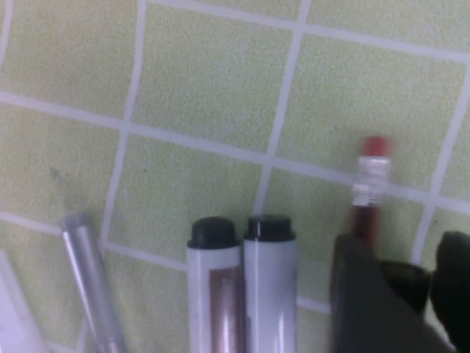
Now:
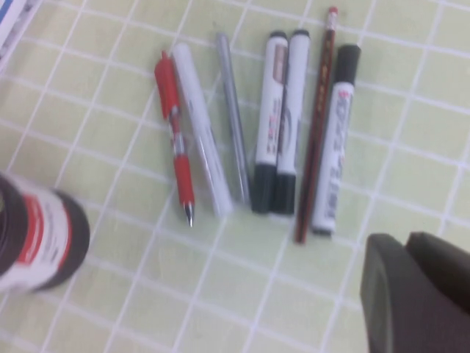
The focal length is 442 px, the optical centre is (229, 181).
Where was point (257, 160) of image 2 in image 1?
out of view
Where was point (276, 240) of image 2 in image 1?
out of view
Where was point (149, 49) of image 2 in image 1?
out of view
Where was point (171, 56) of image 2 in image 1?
out of view
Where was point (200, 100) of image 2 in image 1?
out of view
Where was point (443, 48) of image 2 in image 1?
out of view
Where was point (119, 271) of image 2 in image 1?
out of view
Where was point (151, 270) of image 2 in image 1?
out of view
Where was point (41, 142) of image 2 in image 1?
out of view
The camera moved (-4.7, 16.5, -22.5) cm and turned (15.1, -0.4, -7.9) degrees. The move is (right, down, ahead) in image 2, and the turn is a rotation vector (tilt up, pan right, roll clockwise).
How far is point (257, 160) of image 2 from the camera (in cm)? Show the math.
Same point in image 1: out of view, so can't triangulate
Depth ≈ 33.0 cm
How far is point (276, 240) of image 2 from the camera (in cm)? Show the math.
Same point in image 1: out of view, so can't triangulate
Depth ≈ 32.6 cm
